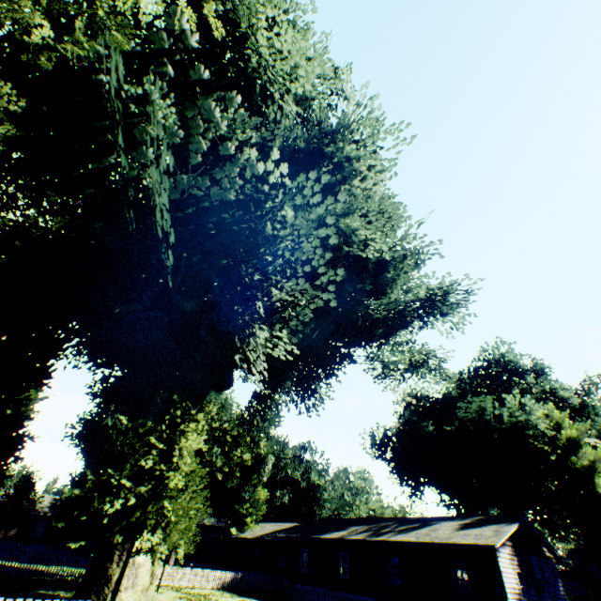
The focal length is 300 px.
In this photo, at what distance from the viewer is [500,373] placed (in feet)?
139

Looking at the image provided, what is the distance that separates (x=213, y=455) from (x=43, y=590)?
2431 centimetres

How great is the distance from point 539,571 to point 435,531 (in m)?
7.28

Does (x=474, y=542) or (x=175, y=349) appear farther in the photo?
(x=175, y=349)

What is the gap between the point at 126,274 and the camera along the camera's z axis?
1395 centimetres

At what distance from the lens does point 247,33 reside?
1370 cm

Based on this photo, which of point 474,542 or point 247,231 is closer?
point 247,231

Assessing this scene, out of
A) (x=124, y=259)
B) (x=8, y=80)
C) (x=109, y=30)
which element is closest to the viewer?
(x=109, y=30)

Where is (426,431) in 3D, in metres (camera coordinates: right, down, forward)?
(14.32, 14.85, 34.06)

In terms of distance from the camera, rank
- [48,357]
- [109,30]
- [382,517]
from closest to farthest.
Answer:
[109,30], [48,357], [382,517]

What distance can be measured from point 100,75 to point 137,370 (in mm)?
16483

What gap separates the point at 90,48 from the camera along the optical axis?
30.7ft

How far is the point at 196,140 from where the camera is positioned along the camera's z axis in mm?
10562

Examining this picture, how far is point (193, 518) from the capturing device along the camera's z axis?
24.3m

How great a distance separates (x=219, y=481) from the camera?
147 feet

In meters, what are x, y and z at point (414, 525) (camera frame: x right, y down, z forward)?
(9.42, 18.56, 24.80)

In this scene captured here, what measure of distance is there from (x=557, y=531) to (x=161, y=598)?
4273 centimetres

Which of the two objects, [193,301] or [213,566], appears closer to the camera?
[193,301]

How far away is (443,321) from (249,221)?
2116cm

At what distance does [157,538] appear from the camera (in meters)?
10.6

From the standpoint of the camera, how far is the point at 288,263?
47.6 feet

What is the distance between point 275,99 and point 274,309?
1244cm

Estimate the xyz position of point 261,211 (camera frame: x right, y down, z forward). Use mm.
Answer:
(-1972, -4490, 15203)
